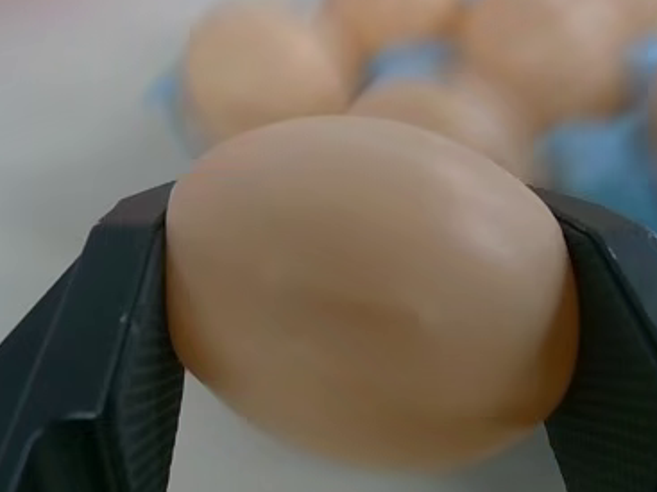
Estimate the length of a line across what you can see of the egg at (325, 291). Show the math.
Physical size: about 4.4 cm
Edge pixels: (167, 291), (573, 291)
Size in the image = 573 - 167 = 406 px
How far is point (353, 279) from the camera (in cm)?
7.0
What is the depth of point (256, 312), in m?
0.073
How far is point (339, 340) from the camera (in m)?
0.070
